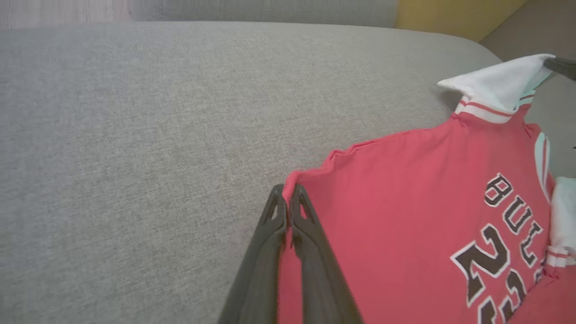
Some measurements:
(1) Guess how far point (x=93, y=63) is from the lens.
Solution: ~6.2 inches
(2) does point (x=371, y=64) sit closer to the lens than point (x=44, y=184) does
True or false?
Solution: false
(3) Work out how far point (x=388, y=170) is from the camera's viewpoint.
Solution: ~7.2 inches
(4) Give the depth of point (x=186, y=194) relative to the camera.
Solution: ~5.3 inches
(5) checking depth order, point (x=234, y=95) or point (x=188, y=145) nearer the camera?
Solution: point (x=188, y=145)
